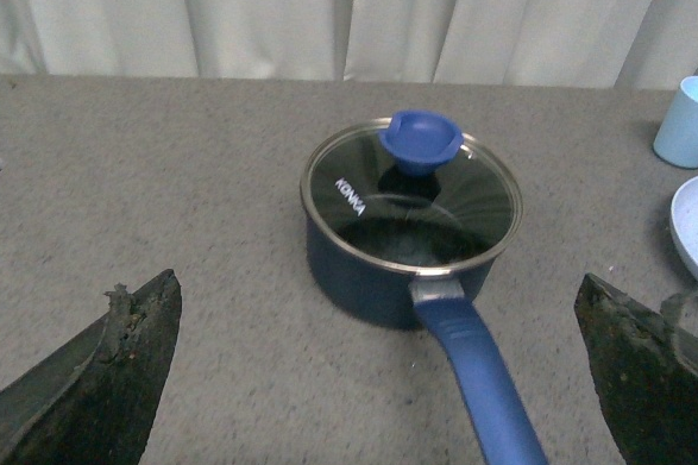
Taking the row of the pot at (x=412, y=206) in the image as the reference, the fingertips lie below it.
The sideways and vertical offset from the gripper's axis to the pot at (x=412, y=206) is 4.9 centimetres to the right and 11.0 centimetres down.
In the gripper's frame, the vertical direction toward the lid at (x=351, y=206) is down.
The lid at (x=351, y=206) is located 24.5 centimetres from the end effector's fingertips.
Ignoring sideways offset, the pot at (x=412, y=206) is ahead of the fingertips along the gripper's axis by 22.2 centimetres.
